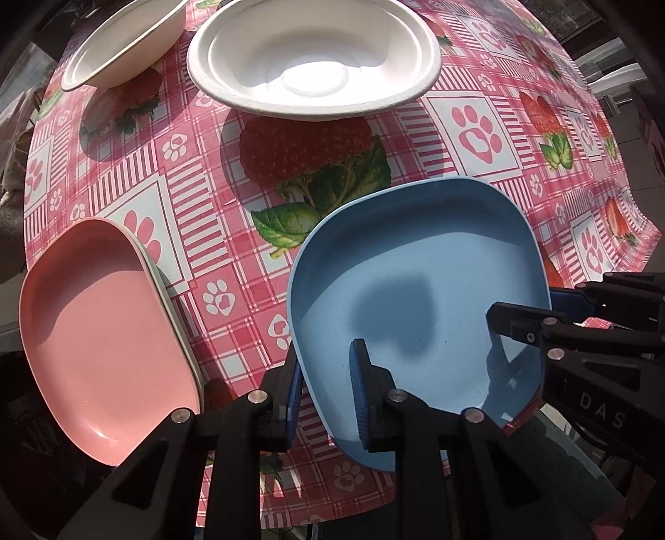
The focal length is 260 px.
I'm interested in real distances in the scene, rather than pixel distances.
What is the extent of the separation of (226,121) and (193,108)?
0.114 feet

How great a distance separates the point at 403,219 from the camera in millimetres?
141

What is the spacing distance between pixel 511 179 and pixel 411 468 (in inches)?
8.83

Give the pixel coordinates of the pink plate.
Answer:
(100,332)

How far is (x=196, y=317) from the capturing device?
0.149m

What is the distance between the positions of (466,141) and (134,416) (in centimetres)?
34.3

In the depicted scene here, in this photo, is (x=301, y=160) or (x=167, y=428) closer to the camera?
(x=167, y=428)

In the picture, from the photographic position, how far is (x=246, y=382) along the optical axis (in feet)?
0.505

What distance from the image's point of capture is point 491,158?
0.531ft

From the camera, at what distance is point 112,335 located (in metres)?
0.135

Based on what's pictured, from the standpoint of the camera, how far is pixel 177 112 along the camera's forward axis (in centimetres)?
13.6

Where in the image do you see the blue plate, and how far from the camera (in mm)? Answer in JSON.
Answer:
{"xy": [416, 266], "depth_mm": 147}

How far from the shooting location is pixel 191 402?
0.141m

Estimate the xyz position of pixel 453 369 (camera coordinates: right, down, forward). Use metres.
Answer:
(0.079, 0.054, 0.144)

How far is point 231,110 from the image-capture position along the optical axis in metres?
0.140

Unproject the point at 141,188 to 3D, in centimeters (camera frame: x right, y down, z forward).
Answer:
(-13.2, -6.8, 13.8)

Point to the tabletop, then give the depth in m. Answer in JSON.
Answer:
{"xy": [208, 233], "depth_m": 0.146}

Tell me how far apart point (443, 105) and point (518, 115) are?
10.4 cm

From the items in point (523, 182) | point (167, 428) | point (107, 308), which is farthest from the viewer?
point (523, 182)
